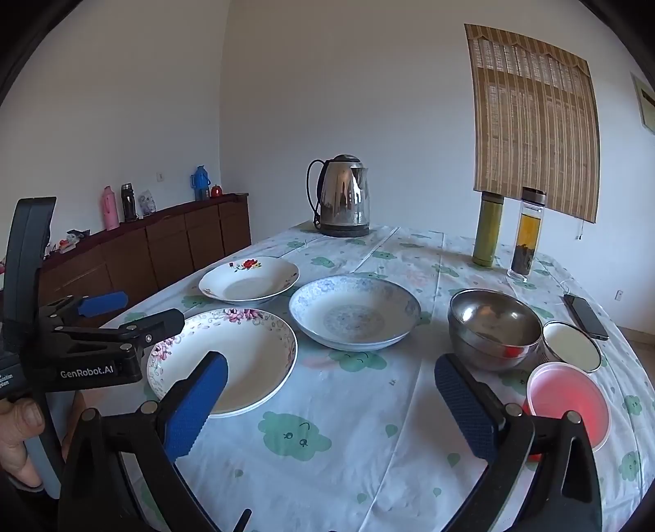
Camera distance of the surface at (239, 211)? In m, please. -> The camera is 2.405 metres from the surface at (239, 211).
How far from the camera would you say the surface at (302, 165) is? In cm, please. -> Looks like 206.0 centimetres.
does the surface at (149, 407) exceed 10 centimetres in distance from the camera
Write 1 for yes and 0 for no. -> 0
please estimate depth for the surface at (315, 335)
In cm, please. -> 27.0 centimetres or so.
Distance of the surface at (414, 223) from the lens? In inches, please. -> The camera is 72.8 inches from the surface at (414, 223).
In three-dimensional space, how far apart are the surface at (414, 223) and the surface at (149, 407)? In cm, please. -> Estimated: 199.3 centimetres.
